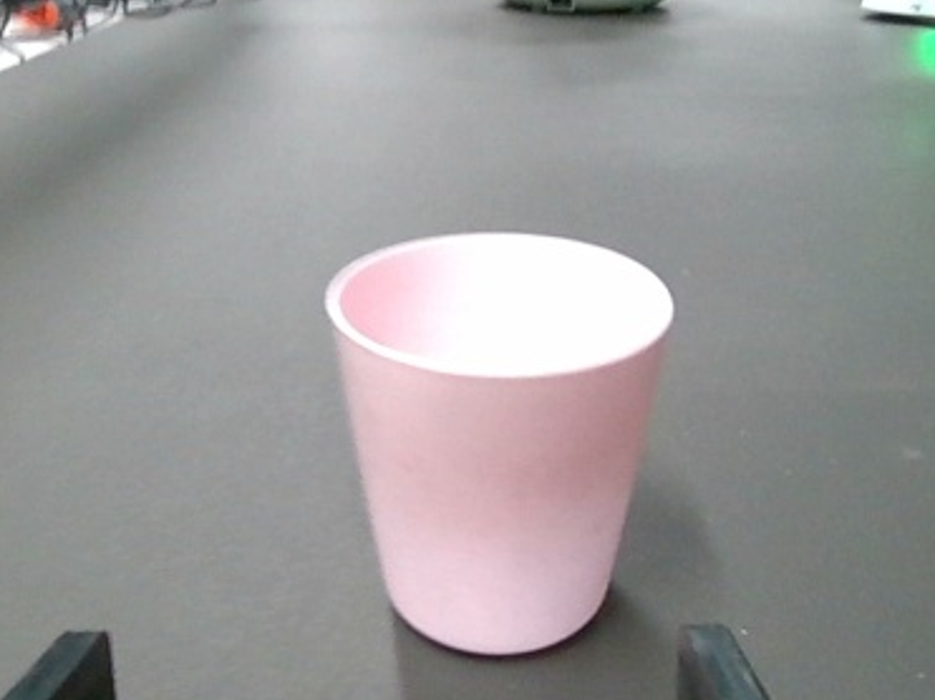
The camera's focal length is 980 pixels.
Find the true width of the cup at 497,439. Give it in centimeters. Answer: My estimate is 6.4 cm.
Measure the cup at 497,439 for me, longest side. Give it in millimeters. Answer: Approximately 102 mm.
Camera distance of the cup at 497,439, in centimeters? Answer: It's 19.2 cm away.
